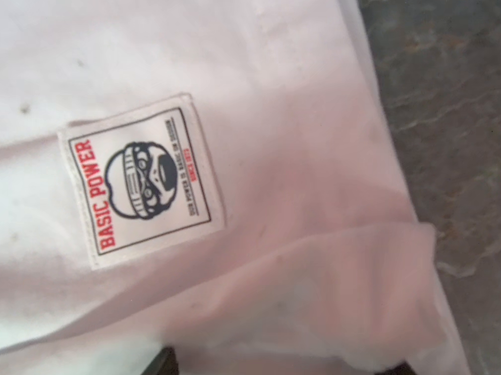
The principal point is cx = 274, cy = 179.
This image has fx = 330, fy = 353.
<question>Give the vector from the gripper fingertips to the sewn label in m, in the camera frame with x forward, y right, z down.</question>
<answer>[0.004, -0.039, -0.057]</answer>
